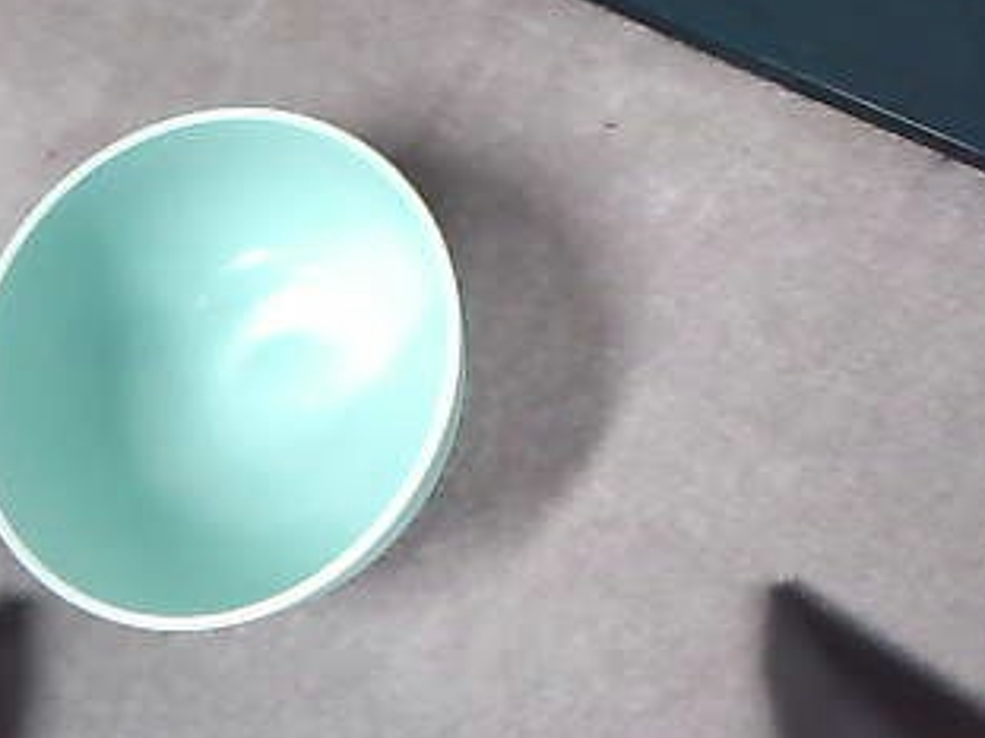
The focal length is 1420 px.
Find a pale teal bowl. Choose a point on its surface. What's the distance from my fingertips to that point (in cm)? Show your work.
Where the fingertips would meet: at (407, 633), depth ≈ 12.3 cm
Pale teal bowl: at (213, 365), depth ≈ 37.4 cm
Ahead = object depth - fingertip depth = 37.4 - 12.3 = 25.1 cm
Right of the fingertips ≈ -4.9 cm
Down from the fingertips ≈ -1.0 cm
Total distance = √(ahead² + right² + down²) = √(25.1² + (-4.9)² + (-1.0)²) = 25.6 cm
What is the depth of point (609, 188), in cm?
35.8
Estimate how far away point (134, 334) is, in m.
0.374
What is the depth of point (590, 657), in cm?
32.5
